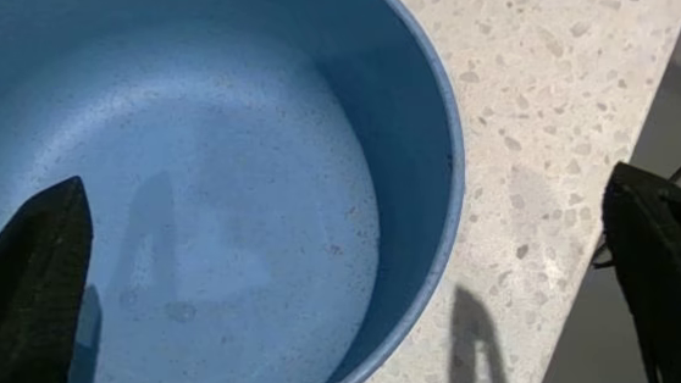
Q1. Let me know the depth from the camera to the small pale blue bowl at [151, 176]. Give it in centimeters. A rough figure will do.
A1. I'd say 21 cm.

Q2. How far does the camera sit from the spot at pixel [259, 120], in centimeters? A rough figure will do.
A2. Estimated at 22 cm.

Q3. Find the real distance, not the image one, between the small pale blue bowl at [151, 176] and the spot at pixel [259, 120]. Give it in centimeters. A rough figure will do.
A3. My estimate is 3 cm.

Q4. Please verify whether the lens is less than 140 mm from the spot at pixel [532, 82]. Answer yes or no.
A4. No.

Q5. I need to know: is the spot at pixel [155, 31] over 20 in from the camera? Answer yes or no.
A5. No.

